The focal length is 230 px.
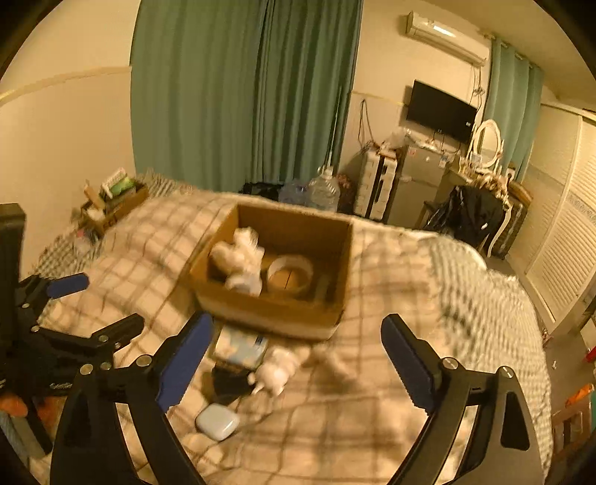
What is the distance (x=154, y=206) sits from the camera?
1.497 ft

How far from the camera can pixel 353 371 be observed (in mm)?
263

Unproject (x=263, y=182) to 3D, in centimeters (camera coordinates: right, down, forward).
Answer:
(-37.5, -73.6, 242.2)

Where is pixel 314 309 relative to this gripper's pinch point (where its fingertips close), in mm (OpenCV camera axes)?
(19, 36, 147)

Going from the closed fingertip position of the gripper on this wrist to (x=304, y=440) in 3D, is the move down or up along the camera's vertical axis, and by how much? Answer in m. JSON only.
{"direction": "down", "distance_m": 0.157}

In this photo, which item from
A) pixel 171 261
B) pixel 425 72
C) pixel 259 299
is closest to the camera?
pixel 259 299

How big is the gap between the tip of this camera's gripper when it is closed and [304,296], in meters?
0.275

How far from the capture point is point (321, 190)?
1737 millimetres

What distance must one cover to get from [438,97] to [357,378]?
2.409 meters

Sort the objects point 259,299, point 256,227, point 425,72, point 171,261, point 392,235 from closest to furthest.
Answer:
point 259,299
point 171,261
point 256,227
point 392,235
point 425,72

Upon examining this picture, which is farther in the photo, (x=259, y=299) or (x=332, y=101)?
(x=332, y=101)

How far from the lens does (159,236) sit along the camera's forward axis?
39.0 centimetres

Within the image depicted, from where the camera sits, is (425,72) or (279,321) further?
(425,72)

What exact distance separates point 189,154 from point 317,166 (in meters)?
1.397

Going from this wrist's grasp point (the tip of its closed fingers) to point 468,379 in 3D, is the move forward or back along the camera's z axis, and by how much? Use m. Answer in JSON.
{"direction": "back", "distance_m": 0.074}

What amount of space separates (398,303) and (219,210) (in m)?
0.440

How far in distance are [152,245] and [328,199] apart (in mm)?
1535

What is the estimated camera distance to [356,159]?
212.6 centimetres

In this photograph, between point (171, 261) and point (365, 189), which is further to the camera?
point (365, 189)

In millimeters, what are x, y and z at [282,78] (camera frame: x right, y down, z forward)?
(-151, -1705, 1811)

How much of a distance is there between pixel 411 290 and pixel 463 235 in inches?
46.18

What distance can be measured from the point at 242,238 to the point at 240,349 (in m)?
0.173

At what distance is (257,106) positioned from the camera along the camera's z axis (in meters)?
1.977

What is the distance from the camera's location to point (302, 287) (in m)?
0.393

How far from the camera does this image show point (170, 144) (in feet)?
3.416

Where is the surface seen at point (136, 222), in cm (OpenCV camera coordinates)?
(-34.7, -5.9, 40.2)

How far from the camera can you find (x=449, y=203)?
1199 millimetres
